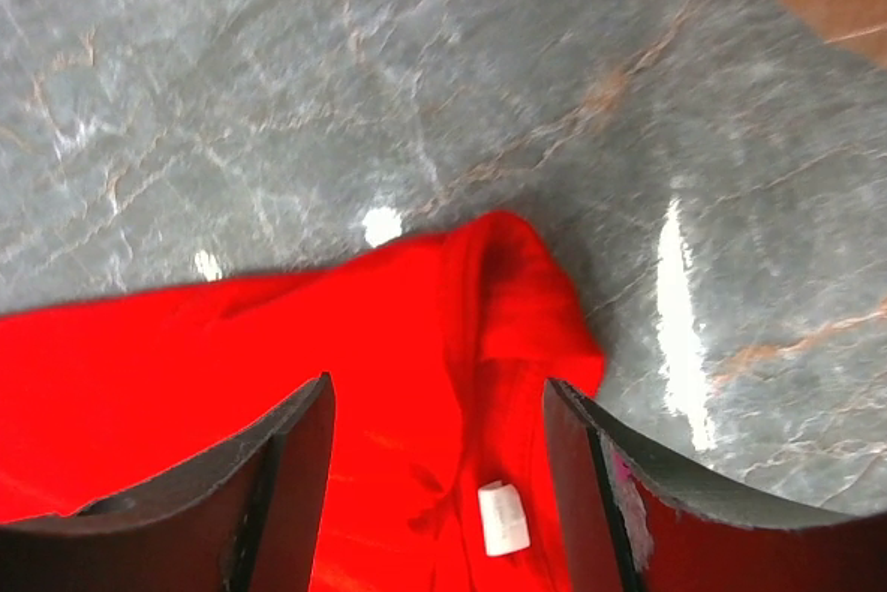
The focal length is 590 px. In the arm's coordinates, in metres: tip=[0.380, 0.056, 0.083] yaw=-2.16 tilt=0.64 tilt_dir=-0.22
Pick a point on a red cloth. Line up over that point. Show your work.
Red cloth: at (439, 334)
Where the gripper would land: (476, 334)
Offset right in the image: about -0.013 m
Offset up in the image: about -0.002 m
Image right, in the arm's axes = (cos(yaw), sin(yaw)) = (cos(-2.16), sin(-2.16)) = (-0.556, -0.831)
Image up, in the arm's axes = (-sin(yaw), cos(yaw)) = (0.831, -0.556)
Move = offset right * image right + offset up * image up = -0.013 * (-0.556, -0.831) + (-0.002) * (0.831, -0.556) = (0.006, 0.012) m
New position = tip + move = (0.380, 0.056) + (0.006, 0.012) = (0.386, 0.068) m
Distance to move = sqrt(0.006^2 + 0.012^2) = 0.013 m
Lined up before moving (within 0.02 m)? 0.013 < 0.02, so yes
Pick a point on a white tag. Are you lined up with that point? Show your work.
White tag: at (499, 502)
Where the gripper would land: (476, 334)
Offset right in the image: about 0.008 m
Offset up in the image: about -0.069 m
Image right, in the arm's axes = (cos(yaw), sin(yaw)) = (cos(-2.16), sin(-2.16)) = (-0.556, -0.831)
Image up, in the arm's axes = (-sin(yaw), cos(yaw)) = (0.831, -0.556)
Move = offset right * image right + offset up * image up = 0.008 * (-0.556, -0.831) + (-0.069) * (0.831, -0.556) = (-0.062, 0.032) m
New position = tip + move = (0.380, 0.056) + (-0.062, 0.032) = (0.318, 0.088) m
Distance to move = sqrt((-0.062)^2 + 0.032^2) = 0.070 m
Lined up (within 0.02 m)? 0.070 >= 0.02, so no
